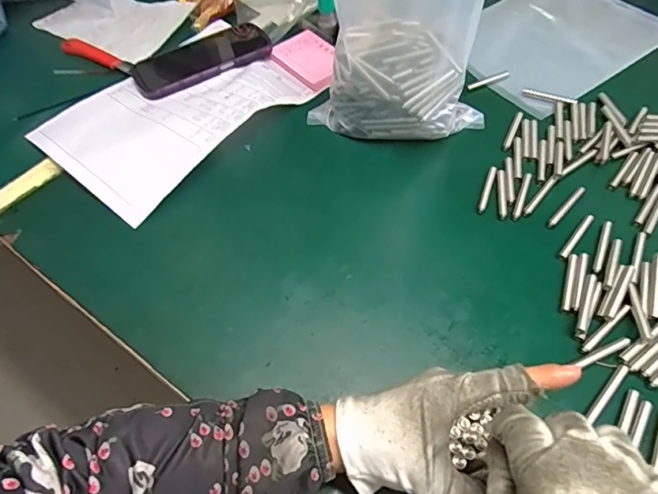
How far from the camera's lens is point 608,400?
0.34 meters

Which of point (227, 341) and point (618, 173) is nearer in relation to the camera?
point (227, 341)

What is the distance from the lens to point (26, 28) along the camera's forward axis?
71.3 cm

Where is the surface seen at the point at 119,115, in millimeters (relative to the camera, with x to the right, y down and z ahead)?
(-240, -150, 550)

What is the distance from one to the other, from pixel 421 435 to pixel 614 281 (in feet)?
0.76

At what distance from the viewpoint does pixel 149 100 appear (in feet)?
1.88

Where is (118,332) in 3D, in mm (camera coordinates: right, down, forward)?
(-180, 73, 408)

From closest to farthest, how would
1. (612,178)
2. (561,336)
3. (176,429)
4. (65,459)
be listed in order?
(65,459) < (176,429) < (561,336) < (612,178)

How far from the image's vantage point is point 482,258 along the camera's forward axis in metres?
0.43

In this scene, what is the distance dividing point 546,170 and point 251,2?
0.51 metres

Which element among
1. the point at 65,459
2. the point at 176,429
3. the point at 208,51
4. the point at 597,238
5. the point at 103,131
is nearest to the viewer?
the point at 65,459

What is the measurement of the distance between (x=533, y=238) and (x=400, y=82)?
19.1 cm

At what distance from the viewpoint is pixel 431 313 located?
394 millimetres

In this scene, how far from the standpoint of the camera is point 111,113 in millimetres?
559

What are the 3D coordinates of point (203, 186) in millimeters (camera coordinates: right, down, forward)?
(-123, -59, 470)

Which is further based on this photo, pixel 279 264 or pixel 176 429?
pixel 279 264

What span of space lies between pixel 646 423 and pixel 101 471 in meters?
0.35

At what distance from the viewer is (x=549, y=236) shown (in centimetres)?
43.2

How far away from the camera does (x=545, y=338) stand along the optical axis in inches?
14.74

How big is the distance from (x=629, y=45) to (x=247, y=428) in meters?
0.64

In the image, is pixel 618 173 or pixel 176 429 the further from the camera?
pixel 618 173

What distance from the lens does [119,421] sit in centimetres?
28.0
